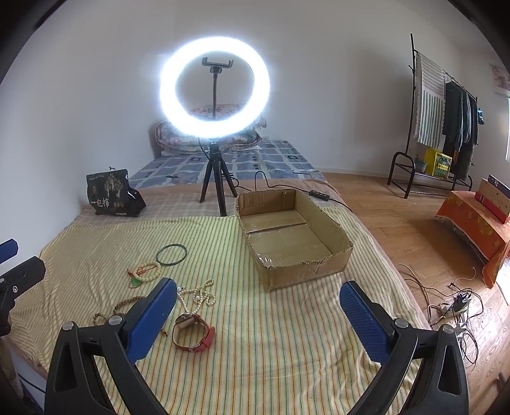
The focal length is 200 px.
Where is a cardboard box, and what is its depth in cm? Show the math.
Location: (296, 244)
Endpoints: (248, 245), (333, 220)
Span in the image = √((333 - 248)² + (245 - 220)²) = 89 px
Physical span ≈ 18.4 cm
Depth = focal length · physical span / span in the image = 200 · 18.4 / 89 = 41.3 cm
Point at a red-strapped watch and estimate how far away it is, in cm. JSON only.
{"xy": [185, 320], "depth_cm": 24.6}
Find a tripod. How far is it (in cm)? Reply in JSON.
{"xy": [216, 164], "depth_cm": 49.7}
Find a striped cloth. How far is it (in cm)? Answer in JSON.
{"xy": [286, 350], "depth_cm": 22.6}
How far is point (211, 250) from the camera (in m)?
0.402
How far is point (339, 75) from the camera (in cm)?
131.3
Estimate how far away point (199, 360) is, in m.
0.210
